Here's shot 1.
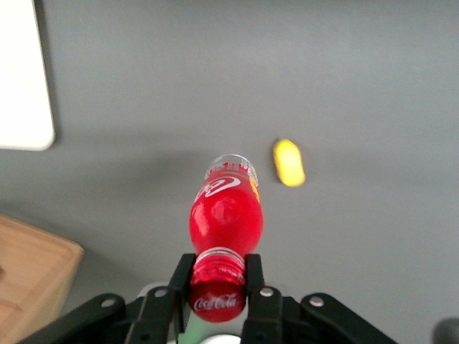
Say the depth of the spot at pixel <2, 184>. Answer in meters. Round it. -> 0.54 meters or so.
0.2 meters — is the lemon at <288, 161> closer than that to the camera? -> no
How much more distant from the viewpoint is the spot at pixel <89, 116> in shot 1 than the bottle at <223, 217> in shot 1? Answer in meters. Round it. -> Around 0.33 meters, I think.
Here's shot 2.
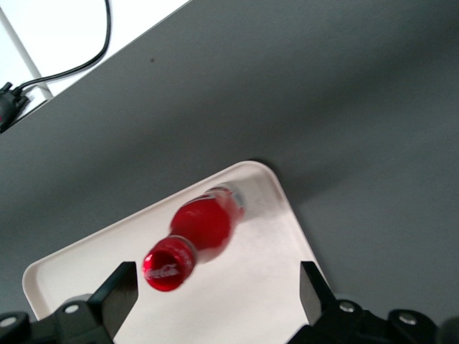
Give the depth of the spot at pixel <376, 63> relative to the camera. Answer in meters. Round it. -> It's roughly 0.30 meters from the lens.
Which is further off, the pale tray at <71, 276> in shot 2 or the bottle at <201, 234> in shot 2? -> The pale tray is the farther one.
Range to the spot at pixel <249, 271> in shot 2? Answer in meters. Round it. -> Close to 0.34 meters.
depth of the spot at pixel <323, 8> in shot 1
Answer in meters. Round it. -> Roughly 0.45 meters.
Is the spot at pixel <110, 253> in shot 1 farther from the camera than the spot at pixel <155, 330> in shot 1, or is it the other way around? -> The spot at pixel <110, 253> in shot 1 is deeper.
